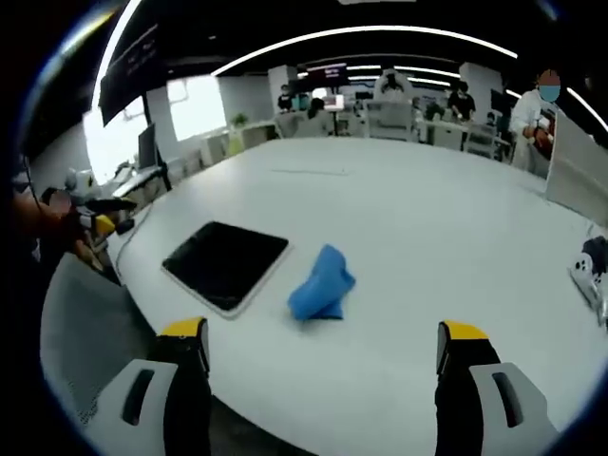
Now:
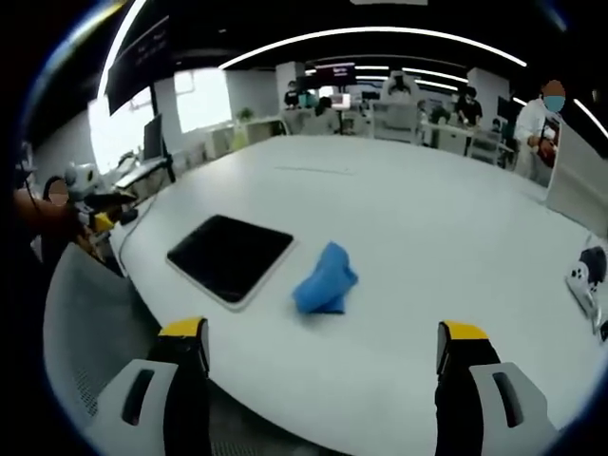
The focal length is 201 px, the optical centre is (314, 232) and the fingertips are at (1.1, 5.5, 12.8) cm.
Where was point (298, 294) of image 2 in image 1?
[294, 299]
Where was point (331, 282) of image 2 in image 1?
[327, 286]
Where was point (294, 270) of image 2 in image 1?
[290, 275]
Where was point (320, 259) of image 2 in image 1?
[316, 263]
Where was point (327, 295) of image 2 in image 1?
[324, 300]
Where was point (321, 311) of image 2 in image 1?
[318, 316]
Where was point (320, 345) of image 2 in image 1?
[318, 350]
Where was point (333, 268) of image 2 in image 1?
[329, 272]
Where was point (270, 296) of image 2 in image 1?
[266, 303]
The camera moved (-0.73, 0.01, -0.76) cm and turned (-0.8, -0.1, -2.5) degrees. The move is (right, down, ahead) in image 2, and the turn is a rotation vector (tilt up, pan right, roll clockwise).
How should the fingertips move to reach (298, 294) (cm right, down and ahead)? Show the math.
Match in image 1: (294, 299)
Lens distortion: small
Corrected for the turn = (294, 299) rotated by (0.8, 0.1, 2.5) degrees = (292, 295)
Parallax in x = 292 - 298 = -6 px, too small to triangulate
Estimated depth ~ 21.4 cm
Right of the camera ~ -1.7 cm
Down from the camera ~ 6.8 cm
Offset = (right, down, depth) - fingertips = (-1.7, 6.8, 21.4) - (1.1, 5.5, 12.8) = (-2.8, 1.3, 8.6) cm
Between the fingers? no
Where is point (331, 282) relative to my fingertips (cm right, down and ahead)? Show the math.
Match in image 1: (327, 286)
Lens distortion: small
Corrected for the turn = (327, 286) rotated by (0.8, 0.1, 2.5) degrees = (325, 284)
Parallax in x = 325 - 331 = -6 px, too small to triangulate
Estimated depth ~ 22.5 cm
Right of the camera ~ 2.0 cm
Down from the camera ~ 5.8 cm
Offset = (right, down, depth) - fingertips = (2.0, 5.8, 22.5) - (1.1, 5.5, 12.8) = (0.9, 0.3, 9.7) cm
Between the fingers? no
